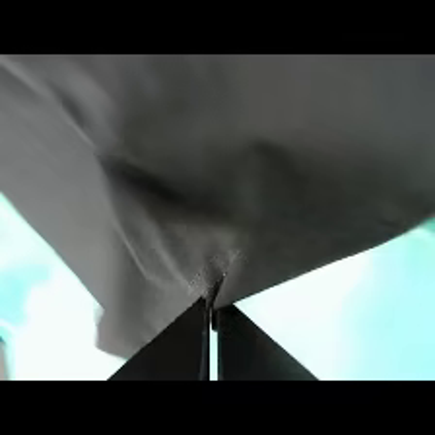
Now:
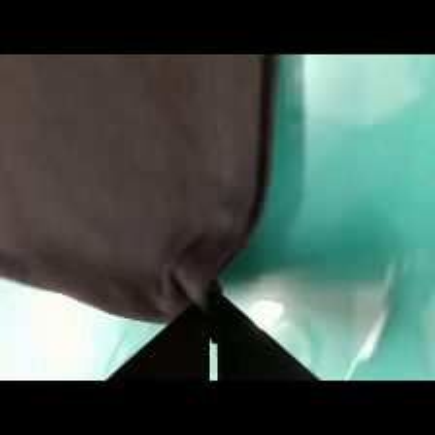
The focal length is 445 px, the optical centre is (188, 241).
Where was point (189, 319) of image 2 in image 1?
on the gripper
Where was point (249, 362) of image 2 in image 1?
on the gripper
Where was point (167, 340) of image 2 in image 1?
on the gripper
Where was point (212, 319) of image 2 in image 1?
on the gripper
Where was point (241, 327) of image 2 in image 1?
on the gripper
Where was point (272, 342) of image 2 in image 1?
on the gripper
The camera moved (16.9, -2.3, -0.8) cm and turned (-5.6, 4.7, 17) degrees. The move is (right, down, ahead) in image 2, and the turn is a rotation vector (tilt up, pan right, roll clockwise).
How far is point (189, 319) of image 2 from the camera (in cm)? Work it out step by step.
In image 1: it moves with the camera, so can't triangulate
Depth by eye ≈ 14.2 cm
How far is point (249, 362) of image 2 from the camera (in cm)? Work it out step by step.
In image 1: it moves with the camera, so can't triangulate
Depth by eye ≈ 11.4 cm
